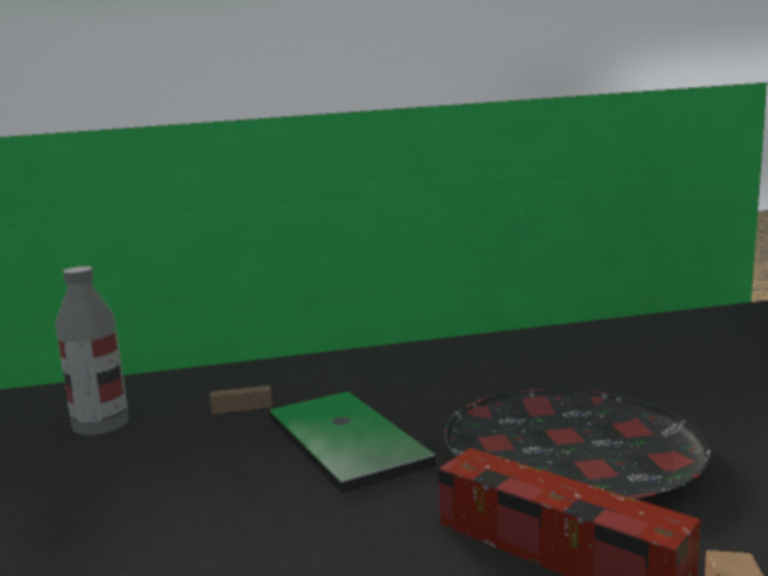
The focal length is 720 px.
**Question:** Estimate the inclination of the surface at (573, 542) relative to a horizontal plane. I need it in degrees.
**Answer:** 90

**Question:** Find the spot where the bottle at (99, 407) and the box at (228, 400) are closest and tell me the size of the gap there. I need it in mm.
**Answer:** 97

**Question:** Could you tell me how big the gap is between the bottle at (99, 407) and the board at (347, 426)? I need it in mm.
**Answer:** 168

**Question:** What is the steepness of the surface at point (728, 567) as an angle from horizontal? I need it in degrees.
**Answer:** 0

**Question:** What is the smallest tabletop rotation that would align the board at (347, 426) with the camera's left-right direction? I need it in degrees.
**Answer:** 61

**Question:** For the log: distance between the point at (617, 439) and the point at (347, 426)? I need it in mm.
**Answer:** 263

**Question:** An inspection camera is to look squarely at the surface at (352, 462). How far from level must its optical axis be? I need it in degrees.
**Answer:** 90

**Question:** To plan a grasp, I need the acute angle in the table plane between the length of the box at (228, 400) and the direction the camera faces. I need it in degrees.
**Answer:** 79

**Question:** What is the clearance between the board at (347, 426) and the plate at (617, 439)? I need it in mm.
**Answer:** 13

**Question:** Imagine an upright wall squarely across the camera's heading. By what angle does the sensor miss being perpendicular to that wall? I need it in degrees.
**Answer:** 76

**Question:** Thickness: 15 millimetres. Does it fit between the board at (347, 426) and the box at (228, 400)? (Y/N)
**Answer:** Y

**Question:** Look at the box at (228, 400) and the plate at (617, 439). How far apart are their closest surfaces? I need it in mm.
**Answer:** 217

